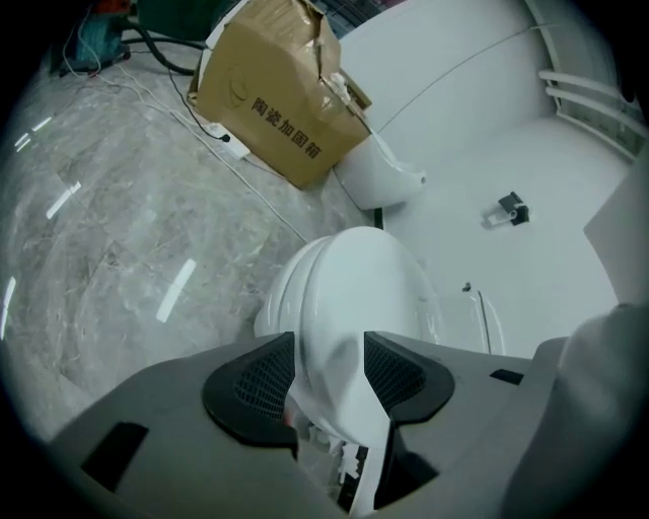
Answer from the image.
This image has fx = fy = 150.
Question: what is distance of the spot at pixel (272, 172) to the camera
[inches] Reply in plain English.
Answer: Around 26.6 inches.

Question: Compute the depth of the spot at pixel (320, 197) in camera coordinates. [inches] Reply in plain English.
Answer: It's about 36.3 inches away.

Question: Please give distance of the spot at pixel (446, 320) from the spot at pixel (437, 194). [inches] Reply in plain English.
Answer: roughly 46.4 inches

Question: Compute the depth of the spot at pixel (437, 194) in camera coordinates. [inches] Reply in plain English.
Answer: I'd estimate 44.0 inches.

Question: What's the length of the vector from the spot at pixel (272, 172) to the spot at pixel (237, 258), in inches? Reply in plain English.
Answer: About 18.8 inches.

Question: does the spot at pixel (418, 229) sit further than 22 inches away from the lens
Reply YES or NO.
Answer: YES.

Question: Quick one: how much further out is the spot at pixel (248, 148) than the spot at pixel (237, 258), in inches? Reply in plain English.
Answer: It's 4.6 inches farther away.

